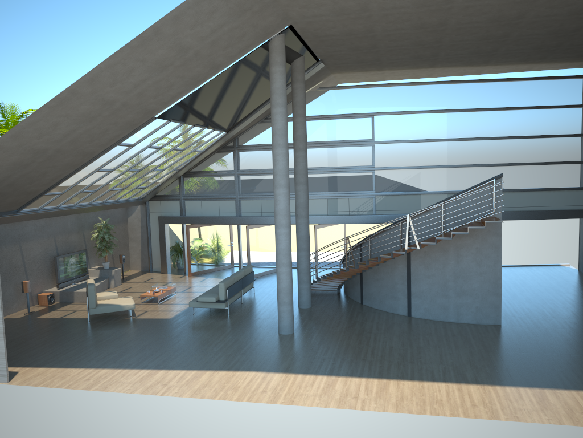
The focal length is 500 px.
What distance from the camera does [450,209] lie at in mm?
12274

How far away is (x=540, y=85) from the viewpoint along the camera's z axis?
16.9 metres

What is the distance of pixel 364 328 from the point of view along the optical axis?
481 inches

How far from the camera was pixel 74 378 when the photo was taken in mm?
9707

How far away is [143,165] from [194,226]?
4394mm

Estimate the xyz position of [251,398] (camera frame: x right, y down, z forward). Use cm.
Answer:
(-68, 306, 860)

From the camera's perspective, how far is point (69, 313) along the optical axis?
14424 mm

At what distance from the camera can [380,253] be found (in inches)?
536

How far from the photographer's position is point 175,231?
35.0 meters

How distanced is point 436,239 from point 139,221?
13.2 m

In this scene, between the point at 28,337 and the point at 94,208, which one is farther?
the point at 94,208

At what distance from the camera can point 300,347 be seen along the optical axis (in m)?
11.1

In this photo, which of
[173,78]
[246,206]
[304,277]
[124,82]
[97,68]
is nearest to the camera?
[97,68]

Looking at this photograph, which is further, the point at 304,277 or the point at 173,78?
the point at 304,277

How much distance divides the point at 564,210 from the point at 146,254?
15593 mm

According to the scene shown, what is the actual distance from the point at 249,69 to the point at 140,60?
377 cm

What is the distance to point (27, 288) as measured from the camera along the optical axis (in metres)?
14.5

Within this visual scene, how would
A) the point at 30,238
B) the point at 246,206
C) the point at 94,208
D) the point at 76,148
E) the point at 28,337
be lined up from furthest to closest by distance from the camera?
1. the point at 246,206
2. the point at 94,208
3. the point at 30,238
4. the point at 28,337
5. the point at 76,148

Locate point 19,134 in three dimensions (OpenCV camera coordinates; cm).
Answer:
(-505, -156, 936)

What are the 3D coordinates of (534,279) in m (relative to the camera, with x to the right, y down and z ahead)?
(8.14, 2.03, 16.89)

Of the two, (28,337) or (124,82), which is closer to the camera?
(124,82)

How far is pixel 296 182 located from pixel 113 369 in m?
6.69

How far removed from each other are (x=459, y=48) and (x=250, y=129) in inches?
300
